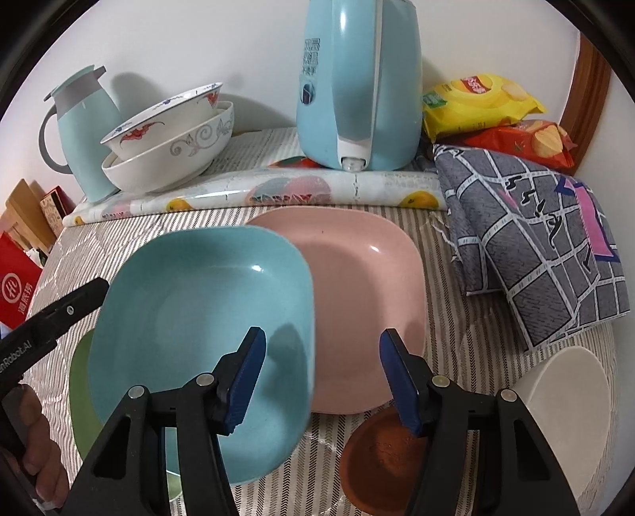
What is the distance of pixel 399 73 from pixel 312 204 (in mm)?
152

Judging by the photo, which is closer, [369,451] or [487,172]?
[369,451]

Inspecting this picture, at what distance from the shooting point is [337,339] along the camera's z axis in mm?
161

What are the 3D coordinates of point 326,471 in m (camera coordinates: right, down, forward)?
(0.003, 0.124, 0.114)

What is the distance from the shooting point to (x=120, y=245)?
222 millimetres

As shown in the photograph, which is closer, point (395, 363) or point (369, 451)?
point (395, 363)

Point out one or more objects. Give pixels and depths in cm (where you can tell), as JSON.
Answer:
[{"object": "white bowl", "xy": [568, 417]}, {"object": "green plate", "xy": [81, 397]}, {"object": "grey checked cloth", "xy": [528, 246], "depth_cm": 11.8}, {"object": "pink plate", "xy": [365, 302], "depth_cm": 17.5}, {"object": "blue kettle", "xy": [357, 83], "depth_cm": 12.3}, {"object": "brown bowl", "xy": [381, 461], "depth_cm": 11.2}]

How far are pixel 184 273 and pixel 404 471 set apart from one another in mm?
194

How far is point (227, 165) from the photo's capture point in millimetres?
282

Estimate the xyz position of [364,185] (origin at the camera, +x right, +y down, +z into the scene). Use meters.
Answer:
(0.037, -0.075, 0.203)

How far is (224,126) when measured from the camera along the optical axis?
230 millimetres

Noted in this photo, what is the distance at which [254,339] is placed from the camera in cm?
10.1

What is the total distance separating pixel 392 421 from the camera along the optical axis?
0.110 m

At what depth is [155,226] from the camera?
0.232 meters

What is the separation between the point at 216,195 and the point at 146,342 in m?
0.152

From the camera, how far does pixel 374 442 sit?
4.41 inches

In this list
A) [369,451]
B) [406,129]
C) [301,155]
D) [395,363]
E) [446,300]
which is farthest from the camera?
[301,155]
